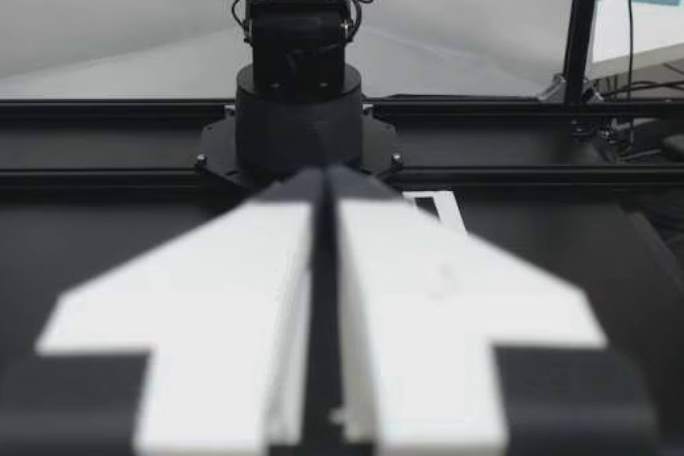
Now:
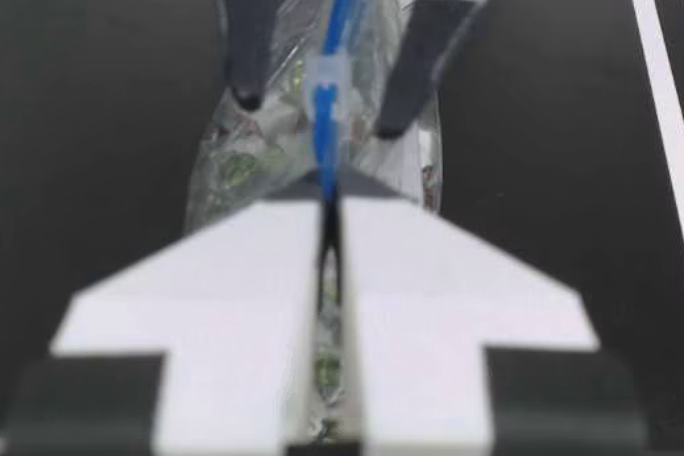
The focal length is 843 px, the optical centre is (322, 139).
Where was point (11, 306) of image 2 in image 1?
out of view
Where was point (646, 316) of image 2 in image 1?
out of view
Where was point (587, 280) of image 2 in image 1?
out of view
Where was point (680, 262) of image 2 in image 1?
out of view
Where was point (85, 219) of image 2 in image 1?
out of view
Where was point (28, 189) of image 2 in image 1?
out of view
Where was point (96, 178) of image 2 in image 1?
out of view
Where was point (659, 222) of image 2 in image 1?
out of view
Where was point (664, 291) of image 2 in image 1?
out of view
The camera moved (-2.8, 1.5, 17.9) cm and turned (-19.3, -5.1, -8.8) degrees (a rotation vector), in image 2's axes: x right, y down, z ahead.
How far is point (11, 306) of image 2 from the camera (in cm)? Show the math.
Same point in image 1: out of view, so can't triangulate
Depth ≈ 28.1 cm
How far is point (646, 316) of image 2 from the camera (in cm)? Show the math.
Same point in image 1: out of view, so can't triangulate
Depth ≈ 29.4 cm
